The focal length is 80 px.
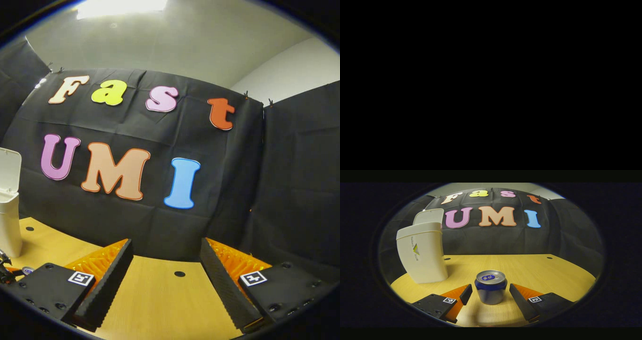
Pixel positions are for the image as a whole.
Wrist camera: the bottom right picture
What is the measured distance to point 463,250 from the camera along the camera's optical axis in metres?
0.72

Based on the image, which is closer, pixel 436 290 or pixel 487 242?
pixel 436 290

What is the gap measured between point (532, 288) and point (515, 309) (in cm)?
11.4

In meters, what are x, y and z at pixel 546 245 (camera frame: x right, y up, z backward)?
(0.593, 0.129, -0.625)

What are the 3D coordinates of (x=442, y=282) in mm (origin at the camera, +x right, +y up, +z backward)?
(-199, -125, -235)

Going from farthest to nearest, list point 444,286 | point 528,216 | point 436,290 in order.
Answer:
point 528,216, point 444,286, point 436,290

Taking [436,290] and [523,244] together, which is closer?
[436,290]

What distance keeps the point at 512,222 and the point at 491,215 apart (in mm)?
208

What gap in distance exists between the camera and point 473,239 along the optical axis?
68.3 centimetres

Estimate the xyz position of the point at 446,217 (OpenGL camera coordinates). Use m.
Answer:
(-0.478, 0.472, -0.589)

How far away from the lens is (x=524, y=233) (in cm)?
64.0

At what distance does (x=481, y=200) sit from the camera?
0.54 m

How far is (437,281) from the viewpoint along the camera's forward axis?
0.24 m

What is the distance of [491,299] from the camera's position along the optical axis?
0.14 meters

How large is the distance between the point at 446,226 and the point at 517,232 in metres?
0.72

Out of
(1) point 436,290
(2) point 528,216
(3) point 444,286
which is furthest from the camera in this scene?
(2) point 528,216

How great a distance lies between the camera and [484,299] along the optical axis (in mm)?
144

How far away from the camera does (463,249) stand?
2.344 ft

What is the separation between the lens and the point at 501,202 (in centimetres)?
54.2

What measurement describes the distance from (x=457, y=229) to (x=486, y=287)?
0.71 m

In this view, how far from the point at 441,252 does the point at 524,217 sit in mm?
739

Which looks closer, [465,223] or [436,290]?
[436,290]

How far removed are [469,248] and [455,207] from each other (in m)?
0.53
